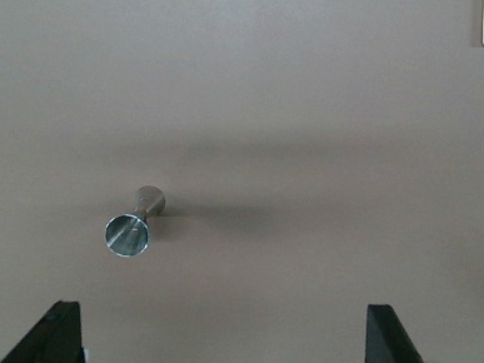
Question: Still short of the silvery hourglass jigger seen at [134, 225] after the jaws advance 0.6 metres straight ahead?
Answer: No.

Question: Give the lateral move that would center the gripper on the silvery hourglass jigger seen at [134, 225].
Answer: To line the gripper up with the silvery hourglass jigger seen at [134, 225], it needs to move 0.123 metres left.

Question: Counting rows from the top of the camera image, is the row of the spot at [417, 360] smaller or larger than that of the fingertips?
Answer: The row number is larger for the spot at [417, 360].

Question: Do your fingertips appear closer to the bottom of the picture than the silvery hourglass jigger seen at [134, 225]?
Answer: Yes.

